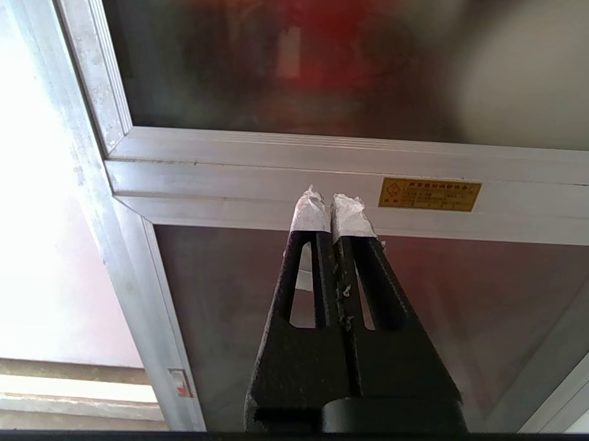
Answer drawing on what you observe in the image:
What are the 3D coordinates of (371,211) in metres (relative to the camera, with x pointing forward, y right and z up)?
(0.383, 0.075, 0.009)

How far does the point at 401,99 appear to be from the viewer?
0.33 meters

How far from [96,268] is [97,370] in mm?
395

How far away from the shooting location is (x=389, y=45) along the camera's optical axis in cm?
30.3

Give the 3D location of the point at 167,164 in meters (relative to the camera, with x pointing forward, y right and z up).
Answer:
(0.365, -0.117, 0.052)

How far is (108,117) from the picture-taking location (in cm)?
34.3

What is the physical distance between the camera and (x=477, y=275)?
43.5 cm

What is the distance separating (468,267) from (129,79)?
0.38 meters

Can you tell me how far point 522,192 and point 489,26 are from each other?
151 millimetres

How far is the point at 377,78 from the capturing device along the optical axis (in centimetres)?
31.9

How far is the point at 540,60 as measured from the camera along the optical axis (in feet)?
1.01

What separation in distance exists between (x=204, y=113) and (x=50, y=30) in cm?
12.7

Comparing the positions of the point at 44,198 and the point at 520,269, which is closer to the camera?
the point at 520,269

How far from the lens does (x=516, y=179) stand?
1.160 feet

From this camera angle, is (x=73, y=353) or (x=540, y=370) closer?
(x=540, y=370)

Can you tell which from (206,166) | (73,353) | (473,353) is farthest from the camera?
(73,353)

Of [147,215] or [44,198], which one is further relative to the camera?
[44,198]

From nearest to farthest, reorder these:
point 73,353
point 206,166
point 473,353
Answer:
point 206,166 → point 473,353 → point 73,353

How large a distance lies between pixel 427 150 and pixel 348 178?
0.07 meters

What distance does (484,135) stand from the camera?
345 millimetres

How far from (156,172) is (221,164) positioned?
2.47 inches

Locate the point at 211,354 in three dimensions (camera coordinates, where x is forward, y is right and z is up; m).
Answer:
(0.566, -0.118, -0.193)

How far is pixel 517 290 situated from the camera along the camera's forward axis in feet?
1.47
